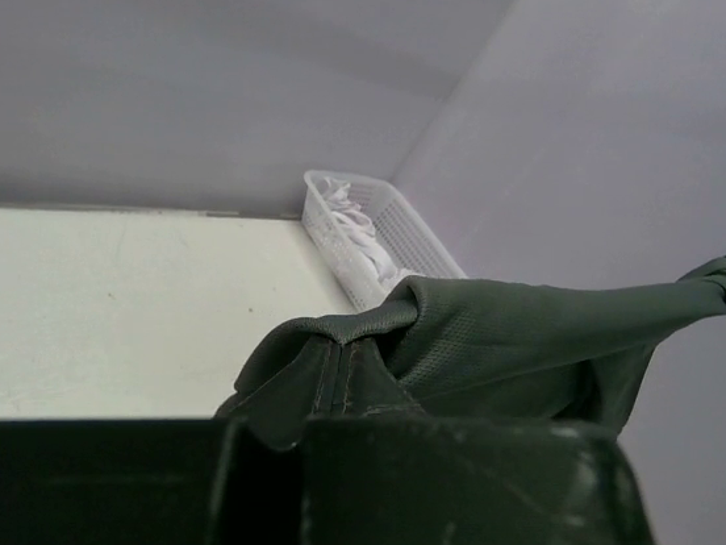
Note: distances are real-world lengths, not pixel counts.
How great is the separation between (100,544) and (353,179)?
1095mm

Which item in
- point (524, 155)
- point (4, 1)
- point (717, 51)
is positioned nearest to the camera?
point (4, 1)

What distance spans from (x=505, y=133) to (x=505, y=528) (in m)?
1.029

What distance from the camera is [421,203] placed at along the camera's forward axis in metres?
1.136

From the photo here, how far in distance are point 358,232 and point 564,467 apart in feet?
3.350

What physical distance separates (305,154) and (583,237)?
52.7 cm

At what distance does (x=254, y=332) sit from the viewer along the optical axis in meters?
0.801

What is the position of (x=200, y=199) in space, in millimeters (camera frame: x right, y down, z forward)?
(-296, -133, 942)

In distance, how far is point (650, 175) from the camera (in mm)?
804

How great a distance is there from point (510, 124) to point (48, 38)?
750mm

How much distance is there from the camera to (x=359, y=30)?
0.836 m

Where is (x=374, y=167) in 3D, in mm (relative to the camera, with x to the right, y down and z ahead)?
(25, -228, 1128)

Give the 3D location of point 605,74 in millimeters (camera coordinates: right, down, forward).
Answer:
(402, -328, 848)

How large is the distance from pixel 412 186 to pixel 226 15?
0.560 metres

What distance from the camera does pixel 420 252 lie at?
43.88 inches

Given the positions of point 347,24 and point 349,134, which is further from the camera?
point 349,134

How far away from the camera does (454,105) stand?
106.6 centimetres

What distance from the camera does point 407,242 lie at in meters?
1.136

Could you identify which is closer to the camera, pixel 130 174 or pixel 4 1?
pixel 4 1

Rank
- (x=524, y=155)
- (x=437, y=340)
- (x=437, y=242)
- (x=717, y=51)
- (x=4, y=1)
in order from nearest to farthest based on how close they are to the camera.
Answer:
(x=437, y=340), (x=4, y=1), (x=717, y=51), (x=524, y=155), (x=437, y=242)

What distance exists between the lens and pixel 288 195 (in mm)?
1058

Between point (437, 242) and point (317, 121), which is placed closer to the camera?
point (317, 121)

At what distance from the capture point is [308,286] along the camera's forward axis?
0.942m
